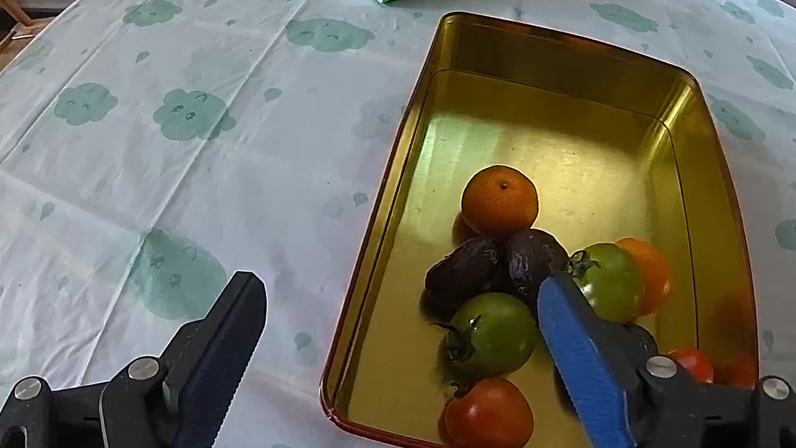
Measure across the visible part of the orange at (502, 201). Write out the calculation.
Actual size ~ 3.7 cm
Edges: (461, 201), (537, 201)
Apparent size = 537 - 461 = 76 px
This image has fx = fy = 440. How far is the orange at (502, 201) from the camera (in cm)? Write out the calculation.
Depth = focal length * actual size / apparent size = 440 * 3.7 / 76 = 21.4 cm
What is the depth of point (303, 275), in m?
0.205
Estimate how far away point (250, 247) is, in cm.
21.2
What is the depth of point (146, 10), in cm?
35.5
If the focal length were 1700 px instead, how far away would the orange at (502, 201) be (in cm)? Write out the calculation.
Depth = focal length * actual size / apparent size = 1700 * 3.7 / 76 = 82.8 cm
